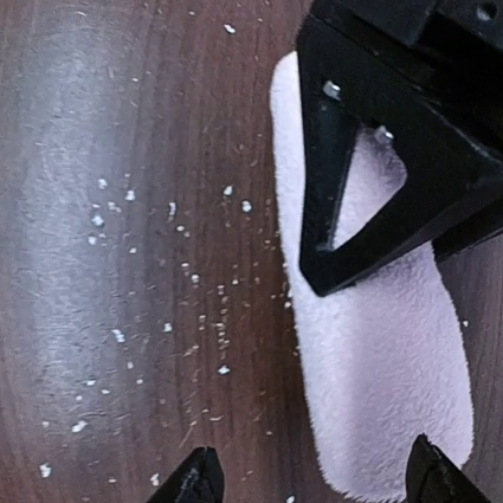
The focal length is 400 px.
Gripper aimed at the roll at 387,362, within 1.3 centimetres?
no
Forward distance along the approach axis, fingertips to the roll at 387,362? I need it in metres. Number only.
0.031
